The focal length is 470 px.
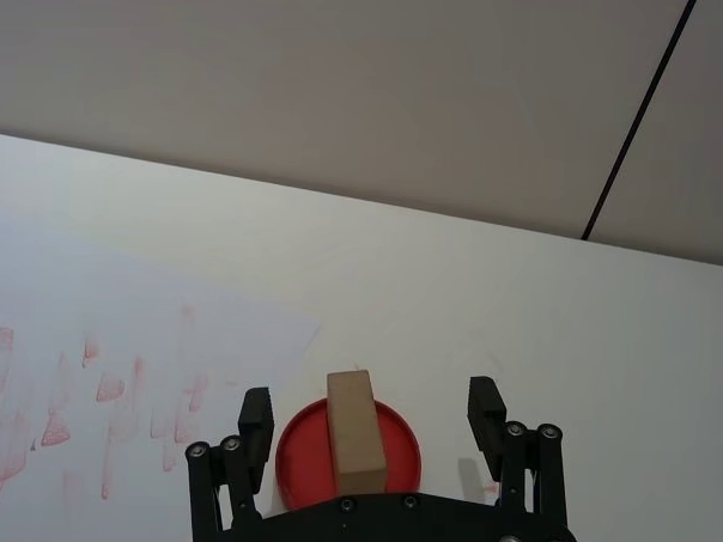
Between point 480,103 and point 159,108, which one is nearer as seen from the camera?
point 480,103

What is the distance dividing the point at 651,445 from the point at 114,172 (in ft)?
1.456

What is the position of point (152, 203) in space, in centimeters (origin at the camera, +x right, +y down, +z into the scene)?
(-16.8, -5.4, 37.7)

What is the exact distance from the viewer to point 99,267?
1.065 feet

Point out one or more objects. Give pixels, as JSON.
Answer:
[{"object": "stamp", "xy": [350, 432]}]

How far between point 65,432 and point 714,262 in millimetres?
483

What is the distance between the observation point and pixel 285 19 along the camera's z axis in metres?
0.350

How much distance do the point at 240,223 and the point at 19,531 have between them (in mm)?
233

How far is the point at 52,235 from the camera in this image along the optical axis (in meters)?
0.342

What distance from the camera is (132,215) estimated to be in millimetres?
365

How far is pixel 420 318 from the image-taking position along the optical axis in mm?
324

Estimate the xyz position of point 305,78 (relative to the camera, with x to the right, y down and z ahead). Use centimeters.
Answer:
(-4.4, -15.2, 37.1)

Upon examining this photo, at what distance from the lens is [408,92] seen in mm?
362

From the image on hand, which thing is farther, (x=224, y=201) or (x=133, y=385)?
(x=224, y=201)

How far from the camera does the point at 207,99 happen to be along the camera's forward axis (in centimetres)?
39.7

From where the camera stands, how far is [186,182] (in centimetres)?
40.3

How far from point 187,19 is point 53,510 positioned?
34.2cm

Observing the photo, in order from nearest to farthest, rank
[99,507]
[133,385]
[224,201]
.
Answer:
[99,507] → [133,385] → [224,201]
